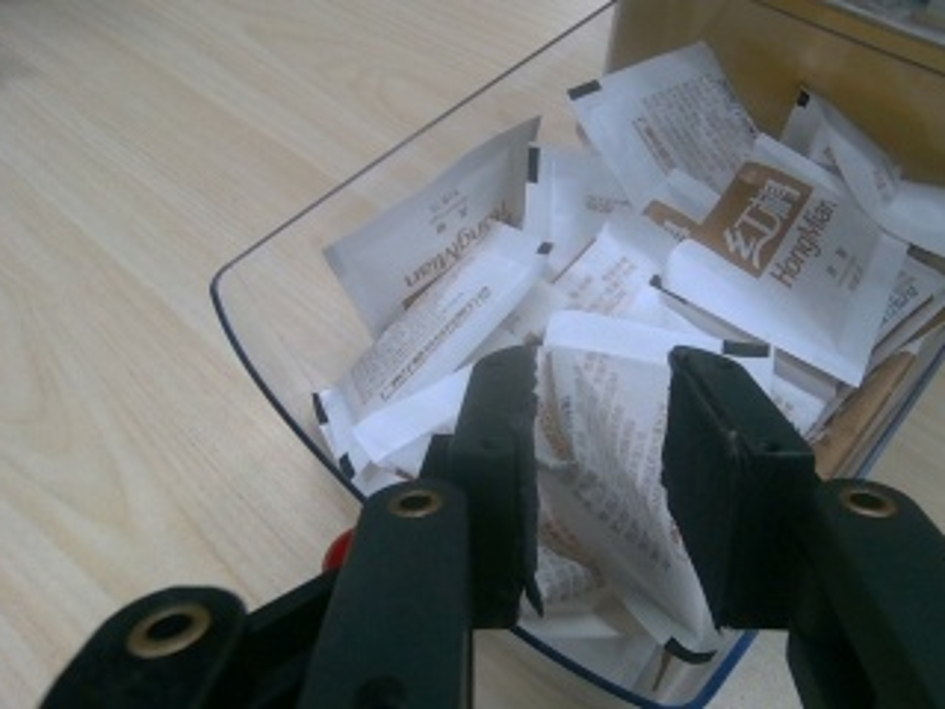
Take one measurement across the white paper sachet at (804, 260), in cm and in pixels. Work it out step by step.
True size: about 4.8 cm
Opposite edges: (711, 210), (885, 305)
Apparent size = sqrt((885 - 711)^2 + (305 - 210)^2) = 198 px
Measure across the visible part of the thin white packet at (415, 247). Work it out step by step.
True size: about 5.6 cm
Opposite edges: (350, 291), (527, 173)
Apparent size = sqrt((527 - 350)^2 + (291 - 173)^2) = 213 px
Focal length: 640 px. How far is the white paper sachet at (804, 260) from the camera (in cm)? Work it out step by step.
Depth = focal length * true size / apparent size = 640 * 4.8 / 198 = 15.5 cm
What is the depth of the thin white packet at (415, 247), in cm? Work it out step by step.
Depth = focal length * true size / apparent size = 640 * 5.6 / 213 = 16.8 cm
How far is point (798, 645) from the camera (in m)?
0.072
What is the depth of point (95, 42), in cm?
30.2
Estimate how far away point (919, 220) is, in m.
0.169
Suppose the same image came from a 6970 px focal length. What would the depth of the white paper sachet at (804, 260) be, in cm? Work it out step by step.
Depth = focal length * true size / apparent size = 6970 * 4.8 / 198 = 169.0 cm
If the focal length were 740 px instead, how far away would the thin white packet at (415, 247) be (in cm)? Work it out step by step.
Depth = focal length * true size / apparent size = 740 * 5.6 / 213 = 19.5 cm
